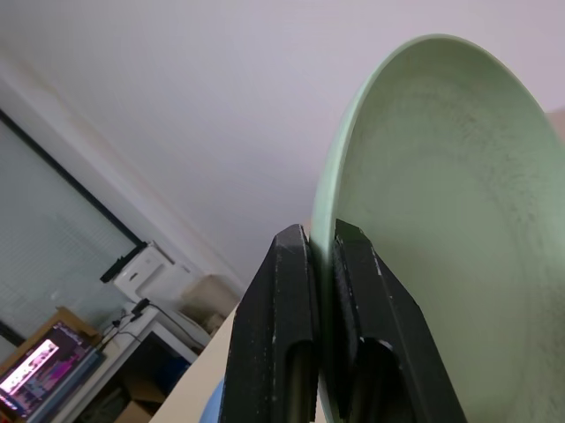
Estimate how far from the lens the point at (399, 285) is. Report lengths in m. approx. 0.067 metres
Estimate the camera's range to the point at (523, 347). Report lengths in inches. approx. 5.9 inches
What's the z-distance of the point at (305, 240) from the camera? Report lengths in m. approx. 0.079 metres
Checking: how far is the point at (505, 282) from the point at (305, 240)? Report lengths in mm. approx. 132 millimetres
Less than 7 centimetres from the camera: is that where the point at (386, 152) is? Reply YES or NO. NO
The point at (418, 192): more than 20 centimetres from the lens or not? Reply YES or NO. NO
